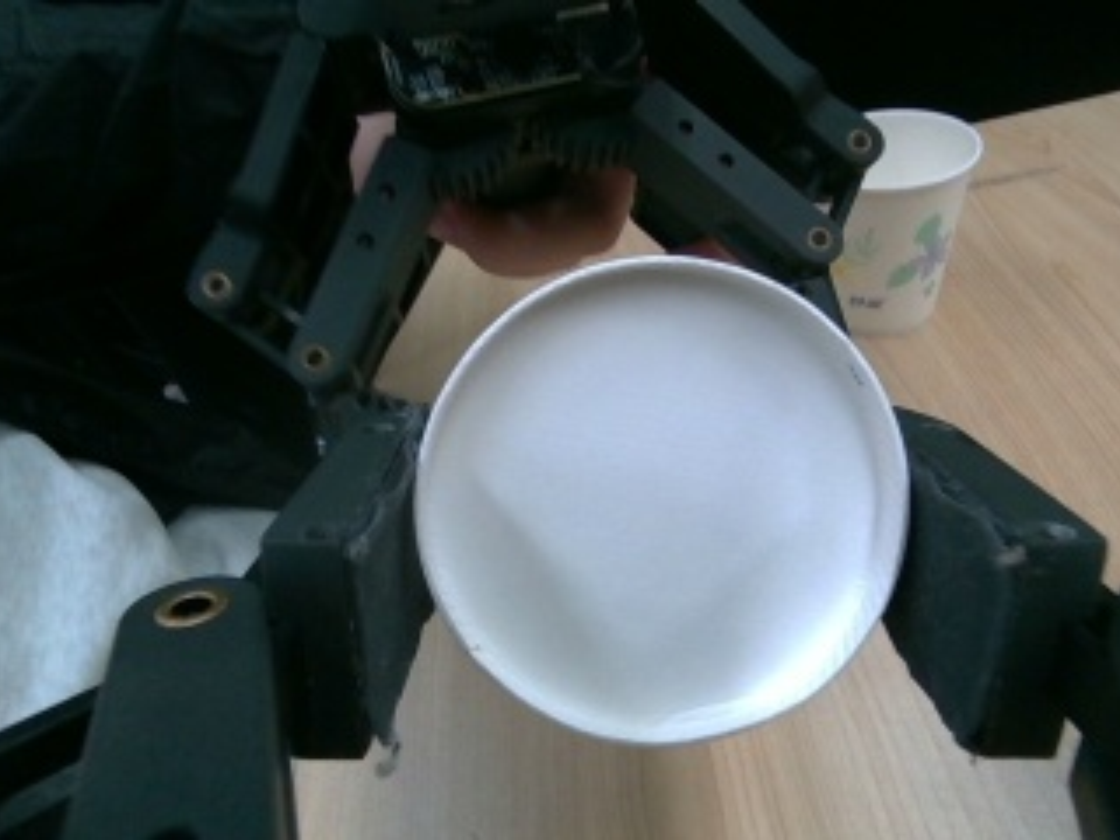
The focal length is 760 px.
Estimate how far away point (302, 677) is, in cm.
7.1
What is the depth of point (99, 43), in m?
0.266
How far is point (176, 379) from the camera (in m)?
0.369
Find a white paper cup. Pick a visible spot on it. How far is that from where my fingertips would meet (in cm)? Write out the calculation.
Where the fingertips would meet: at (643, 463), depth ≈ 11.2 cm
White paper cup: at (908, 208), depth ≈ 30.3 cm
Ahead = object depth − fingertip depth = 30.3 − 11.2 = 19.1 cm
Right of the fingertips ≈ 12.1 cm
Down from the fingertips ≈ -9.1 cm
Distance = √(ahead² + right² + down²) = √(19.1² + 12.1² + (-9.1)²) = 24.4 cm
